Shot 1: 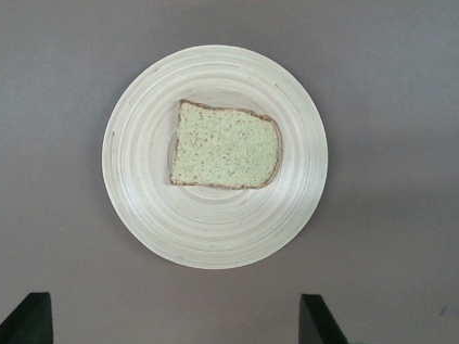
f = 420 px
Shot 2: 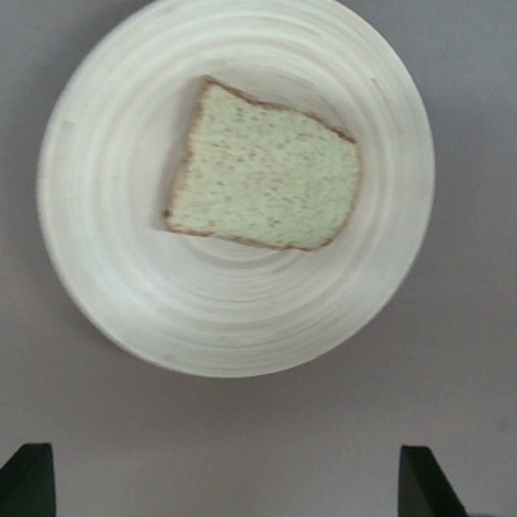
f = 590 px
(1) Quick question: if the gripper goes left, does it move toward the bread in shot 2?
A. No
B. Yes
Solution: A
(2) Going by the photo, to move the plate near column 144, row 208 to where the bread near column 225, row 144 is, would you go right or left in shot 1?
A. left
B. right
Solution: B
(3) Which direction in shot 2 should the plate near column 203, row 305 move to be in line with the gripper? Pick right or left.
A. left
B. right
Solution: B
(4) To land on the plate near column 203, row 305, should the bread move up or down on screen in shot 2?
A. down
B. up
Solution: A
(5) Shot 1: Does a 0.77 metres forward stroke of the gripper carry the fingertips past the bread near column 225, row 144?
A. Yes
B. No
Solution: A
